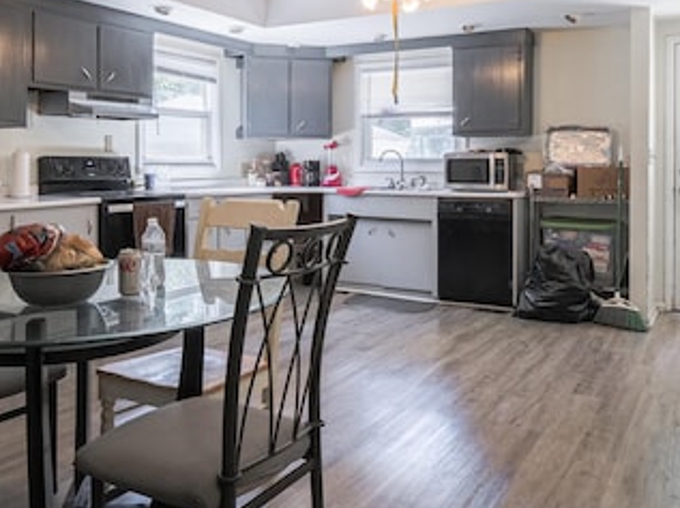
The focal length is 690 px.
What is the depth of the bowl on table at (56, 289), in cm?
188.6
